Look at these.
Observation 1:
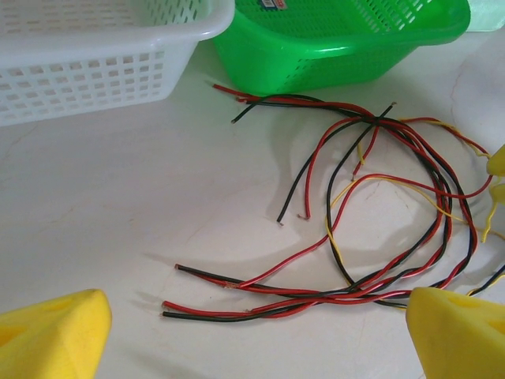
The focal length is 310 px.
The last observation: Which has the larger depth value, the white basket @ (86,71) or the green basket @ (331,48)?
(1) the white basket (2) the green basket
(2)
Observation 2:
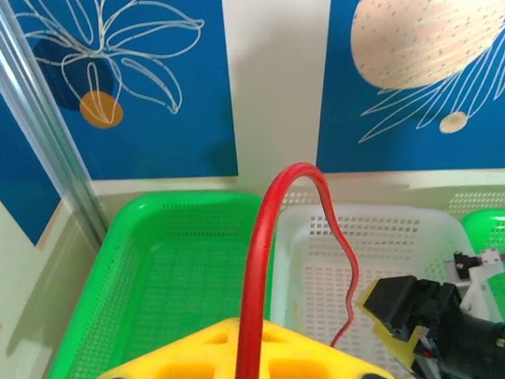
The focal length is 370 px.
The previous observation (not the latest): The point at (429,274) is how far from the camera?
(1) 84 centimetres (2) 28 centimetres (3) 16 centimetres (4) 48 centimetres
(2)
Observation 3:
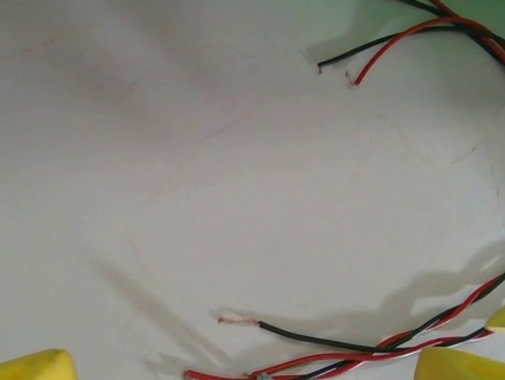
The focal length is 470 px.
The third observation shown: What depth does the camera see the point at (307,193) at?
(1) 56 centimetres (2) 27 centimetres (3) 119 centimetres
(2)
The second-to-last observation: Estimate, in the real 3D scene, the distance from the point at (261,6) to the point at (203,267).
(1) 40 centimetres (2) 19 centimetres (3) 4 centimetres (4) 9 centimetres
(1)
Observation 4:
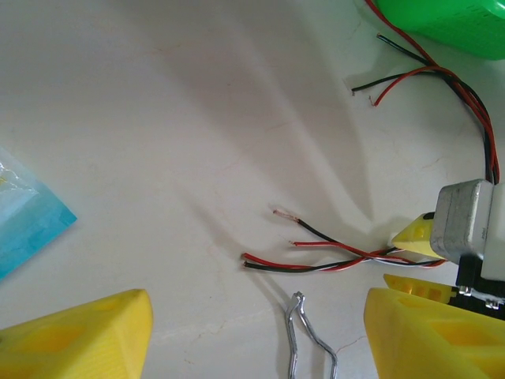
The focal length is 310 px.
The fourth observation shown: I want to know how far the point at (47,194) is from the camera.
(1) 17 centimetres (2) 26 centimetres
(1)
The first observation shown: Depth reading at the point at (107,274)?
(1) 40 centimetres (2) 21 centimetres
(2)
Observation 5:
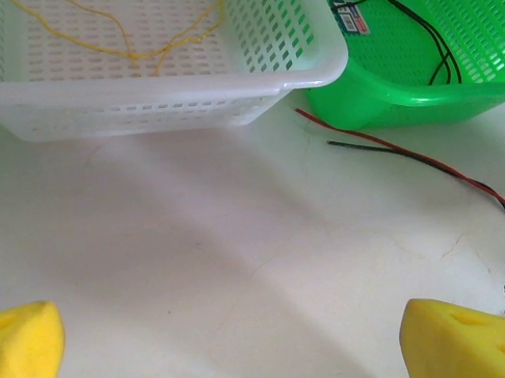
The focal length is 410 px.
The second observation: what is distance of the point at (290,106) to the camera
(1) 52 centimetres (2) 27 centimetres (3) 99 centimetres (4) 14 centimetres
(1)
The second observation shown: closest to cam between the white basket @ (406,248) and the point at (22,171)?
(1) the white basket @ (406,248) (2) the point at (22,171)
(2)
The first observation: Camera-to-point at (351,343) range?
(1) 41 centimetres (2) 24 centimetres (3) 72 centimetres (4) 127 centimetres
(2)
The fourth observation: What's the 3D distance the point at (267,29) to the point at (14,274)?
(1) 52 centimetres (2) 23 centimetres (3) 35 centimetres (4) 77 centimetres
(2)
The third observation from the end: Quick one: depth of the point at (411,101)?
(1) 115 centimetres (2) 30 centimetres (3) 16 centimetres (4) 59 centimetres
(2)
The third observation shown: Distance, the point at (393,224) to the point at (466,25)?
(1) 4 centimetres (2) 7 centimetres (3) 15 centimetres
(3)
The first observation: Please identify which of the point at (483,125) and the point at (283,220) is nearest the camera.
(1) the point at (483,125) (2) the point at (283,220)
(2)
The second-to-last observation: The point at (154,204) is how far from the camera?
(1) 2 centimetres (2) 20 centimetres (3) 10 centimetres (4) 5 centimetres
(2)
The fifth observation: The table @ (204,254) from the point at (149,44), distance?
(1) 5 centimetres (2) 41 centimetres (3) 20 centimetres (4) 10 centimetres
(3)
